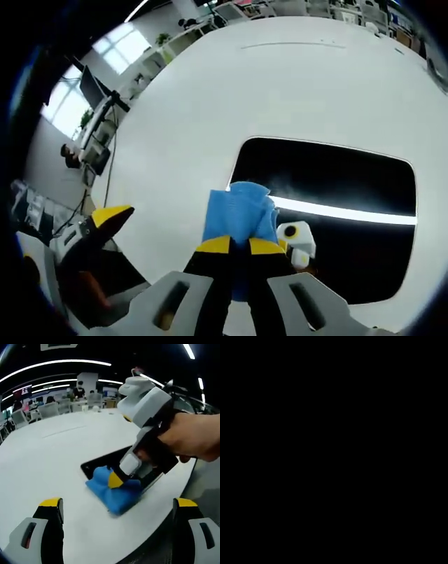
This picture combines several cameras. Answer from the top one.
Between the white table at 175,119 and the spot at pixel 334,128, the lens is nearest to the spot at pixel 334,128.
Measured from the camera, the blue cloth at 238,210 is 10.7 cm away.
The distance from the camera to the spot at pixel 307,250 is 10.4 cm.
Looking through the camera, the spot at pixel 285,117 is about 17.4 cm away.
